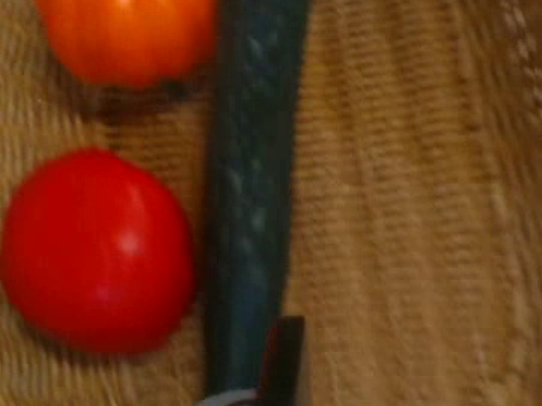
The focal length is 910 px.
Prompt: what is distance of the spot at pixel column 481, row 36 to the camera
Response: 37.0 centimeters

Prompt: Do you think the spot at pixel column 59, row 127 or the spot at pixel column 497, row 145 is closer to the camera?
Response: The spot at pixel column 497, row 145

Prompt: If you measured straight from the spot at pixel column 223, row 81 to the spot at pixel column 59, row 127 with a ruler, what would you get?
Response: 10.7 centimeters

Prompt: How far back from the lens is the spot at pixel column 113, row 321?
Response: 34.0 centimeters

Prompt: What's the range from the camera to the spot at pixel column 392, row 403?
Response: 35.1 centimeters

Prompt: Guess how far the spot at pixel column 425, row 113 is from the lens.
Response: 37.2 centimeters

Prompt: Estimate the camera's range to the spot at pixel column 223, row 81.
Response: 34.0 centimeters

Prompt: Q: distance between the spot at pixel column 481, row 36 and the spot at pixel column 497, row 145?
Response: 4.7 centimeters

